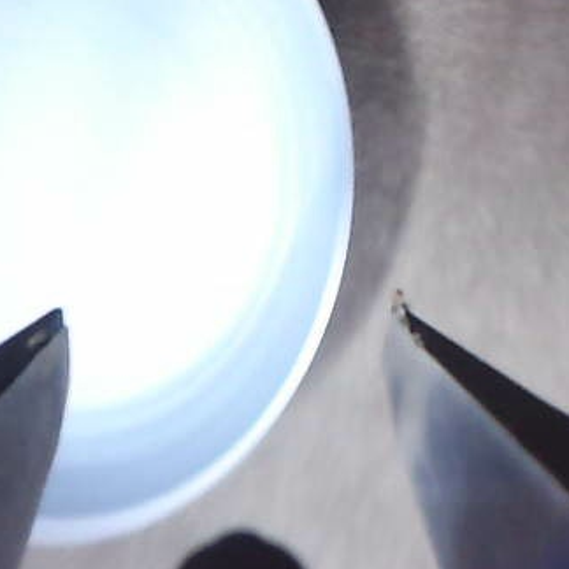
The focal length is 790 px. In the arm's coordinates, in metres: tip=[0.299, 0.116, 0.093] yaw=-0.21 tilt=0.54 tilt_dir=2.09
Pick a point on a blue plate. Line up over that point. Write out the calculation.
Blue plate: pixel (37, 143)
Going straight down, the gripper lands at: (327, 286)
Offset right in the picture: about -0.096 m
Offset up in the picture: about 0.038 m
Picture right, in the arm's axes = (cos(yaw), sin(yaw)) = (cos(-0.21), sin(-0.21)) = (0.978, -0.208)
Picture up, in the arm's axes = (-sin(yaw), cos(yaw)) = (0.208, 0.978)
Move = offset right * picture right + offset up * picture up = -0.096 * (0.978, -0.208) + 0.038 * (0.208, 0.978) = (-0.086, 0.057) m
Goal = tip + move = (0.299, 0.116) + (-0.086, 0.057) = (0.213, 0.173) m
Length of the move = sqrt((-0.086)^2 + 0.057^2) = 0.103 m
Lined up to begin with (within 0.02 m)? 0.103 >= 0.02, so no
